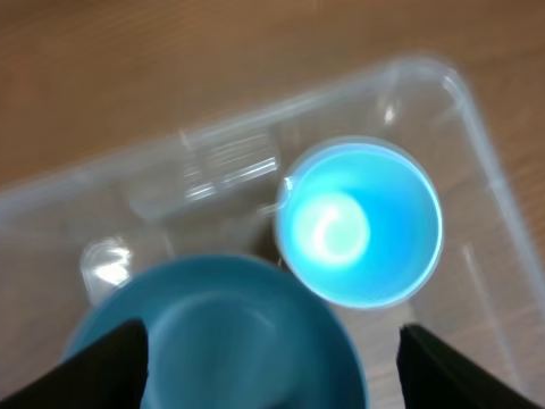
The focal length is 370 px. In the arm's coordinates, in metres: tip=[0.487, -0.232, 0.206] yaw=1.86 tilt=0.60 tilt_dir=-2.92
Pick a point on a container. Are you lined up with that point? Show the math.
Container: pixel (26, 253)
Where the gripper would land if lowered straight down: (264, 288)
Gap right in the picture ≈ -0.193 m
Gap up in the picture ≈ 0.021 m
Picture right, in the arm's axes = (cos(yaw), sin(yaw)) = (cos(1.86), sin(1.86)) = (-0.285, 0.958)
Picture up, in the arm's axes = (-sin(yaw), cos(yaw)) = (-0.958, -0.285)
Move = gap right × picture right + gap up × picture up = -0.193 × (-0.285, 0.958) + 0.021 × (-0.958, -0.285) = (0.035, -0.191) m
Goal = tip + move = (0.487, -0.232) + (0.035, -0.191) = (0.522, -0.423) m
Length of the move = √(0.035² + (-0.191)²) = 0.194 m
Lined up (within 0.02 m)? 0.194 ≥ 0.02, so no
